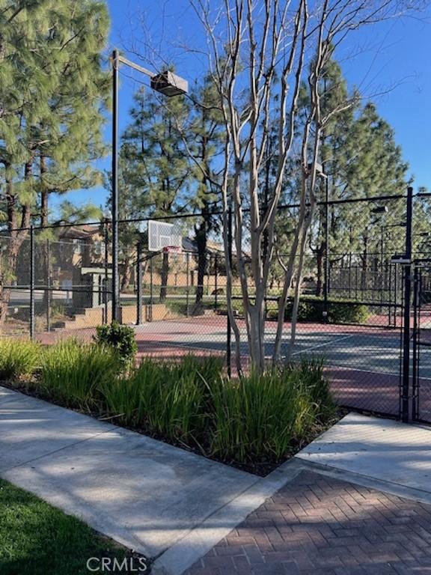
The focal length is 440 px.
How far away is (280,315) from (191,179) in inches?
515

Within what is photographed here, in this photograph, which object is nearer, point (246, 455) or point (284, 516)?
point (284, 516)

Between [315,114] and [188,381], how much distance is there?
320 centimetres

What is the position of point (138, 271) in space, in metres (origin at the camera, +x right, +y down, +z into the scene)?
(-2.45, -0.51, 14.16)

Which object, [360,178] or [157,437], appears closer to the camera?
[157,437]

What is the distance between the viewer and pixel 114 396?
468 cm

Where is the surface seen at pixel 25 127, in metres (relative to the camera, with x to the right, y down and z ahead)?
(-4.47, -3.75, 10.41)

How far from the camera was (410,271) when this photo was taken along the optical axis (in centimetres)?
462

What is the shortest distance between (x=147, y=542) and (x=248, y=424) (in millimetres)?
1428

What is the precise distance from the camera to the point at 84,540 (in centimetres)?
247

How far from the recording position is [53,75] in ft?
31.8

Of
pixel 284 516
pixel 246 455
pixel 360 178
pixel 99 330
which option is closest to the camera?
pixel 284 516

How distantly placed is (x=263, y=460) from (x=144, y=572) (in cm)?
162

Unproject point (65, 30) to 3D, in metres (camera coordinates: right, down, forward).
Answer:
(-3.57, -6.11, 10.55)

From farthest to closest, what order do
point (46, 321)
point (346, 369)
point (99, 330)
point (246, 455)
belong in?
1. point (46, 321)
2. point (346, 369)
3. point (99, 330)
4. point (246, 455)

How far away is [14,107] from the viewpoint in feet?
31.0

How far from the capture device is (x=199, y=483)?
10.7ft

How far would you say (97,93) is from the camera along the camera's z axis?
11.6m

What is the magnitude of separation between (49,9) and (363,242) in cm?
1577

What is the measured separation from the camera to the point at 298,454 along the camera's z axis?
3828 mm

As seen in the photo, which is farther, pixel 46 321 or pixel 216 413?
pixel 46 321

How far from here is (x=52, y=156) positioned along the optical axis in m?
11.0

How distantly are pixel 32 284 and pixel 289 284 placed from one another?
17.9 feet
